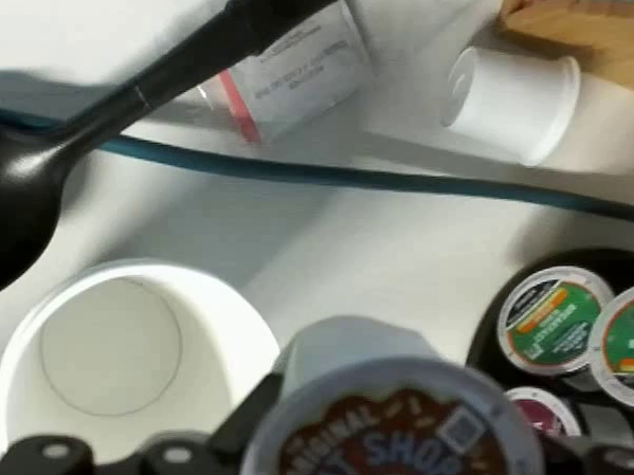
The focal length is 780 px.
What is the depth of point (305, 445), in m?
0.13
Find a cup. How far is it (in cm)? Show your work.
Location: (510, 91)
Endpoints: (504, 149), (518, 55)
Apparent span = √((518 - 504)² + (149 - 55)²) = 95 px
Real span ≈ 4.0 cm
Depth = focal length × real span / apparent span = 780 × 4.0 / 95 = 32.8 cm
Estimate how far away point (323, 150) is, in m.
0.36
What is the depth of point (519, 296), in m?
0.35
